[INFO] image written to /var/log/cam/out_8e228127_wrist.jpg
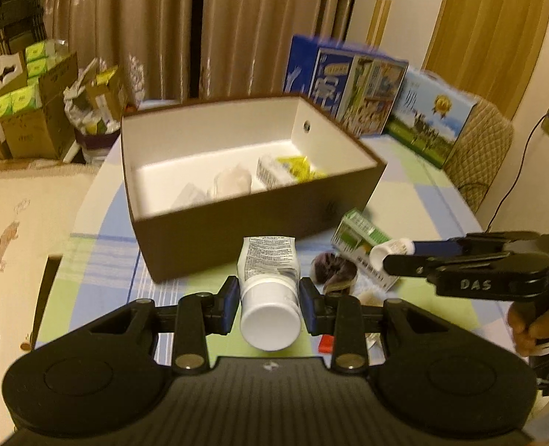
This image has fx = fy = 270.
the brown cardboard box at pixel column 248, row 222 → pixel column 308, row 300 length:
20 cm
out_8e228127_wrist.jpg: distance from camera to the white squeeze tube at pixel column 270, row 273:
14 cm
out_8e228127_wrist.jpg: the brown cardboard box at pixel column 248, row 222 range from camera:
31 cm
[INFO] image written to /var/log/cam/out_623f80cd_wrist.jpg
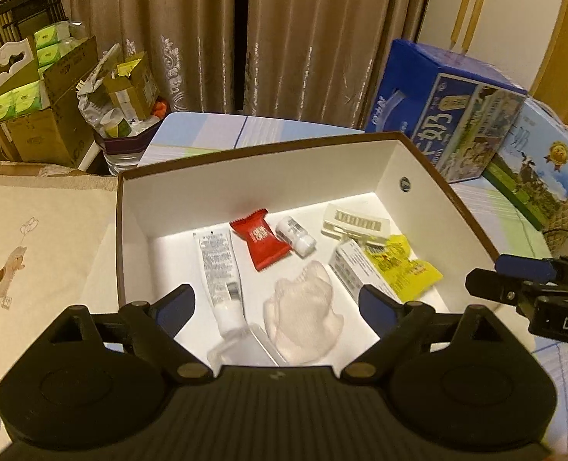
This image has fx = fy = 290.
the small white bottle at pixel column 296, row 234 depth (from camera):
34 cm
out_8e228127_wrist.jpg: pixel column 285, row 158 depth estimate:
51 cm
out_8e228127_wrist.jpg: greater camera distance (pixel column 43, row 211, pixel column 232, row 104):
pixel column 43, row 211
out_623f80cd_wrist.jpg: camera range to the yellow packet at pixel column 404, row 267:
33 cm
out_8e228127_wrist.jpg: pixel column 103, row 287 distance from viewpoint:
30 cm
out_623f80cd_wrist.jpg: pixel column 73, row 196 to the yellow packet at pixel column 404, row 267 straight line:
89 cm
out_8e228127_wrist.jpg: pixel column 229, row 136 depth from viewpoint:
50 cm
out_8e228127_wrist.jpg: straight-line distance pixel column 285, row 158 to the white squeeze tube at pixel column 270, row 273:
40 cm
